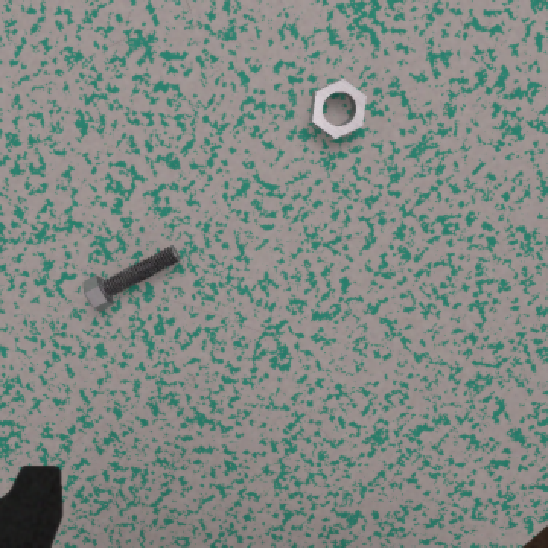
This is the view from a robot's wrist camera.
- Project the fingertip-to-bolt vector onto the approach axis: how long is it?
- 15.6 cm
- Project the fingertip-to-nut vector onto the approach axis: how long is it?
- 15.7 cm
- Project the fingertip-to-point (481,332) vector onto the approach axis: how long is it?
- 16.6 cm
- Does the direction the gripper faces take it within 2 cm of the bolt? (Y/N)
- N
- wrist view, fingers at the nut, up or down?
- up
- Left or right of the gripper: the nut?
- right
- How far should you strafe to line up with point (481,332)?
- right 9.2 cm
